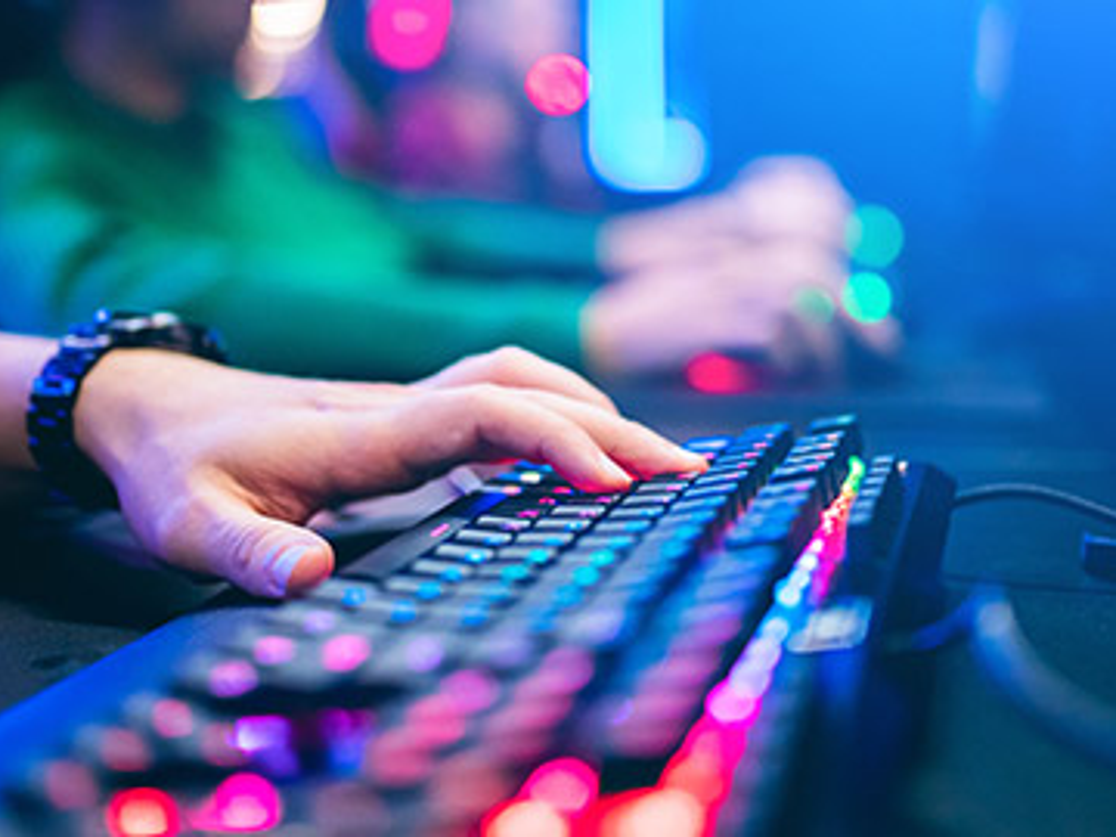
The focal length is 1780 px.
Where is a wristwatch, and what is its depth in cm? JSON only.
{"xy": [69, 385], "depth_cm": 56.4}
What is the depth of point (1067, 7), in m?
0.79
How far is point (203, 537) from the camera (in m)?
0.50
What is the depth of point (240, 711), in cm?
36.2
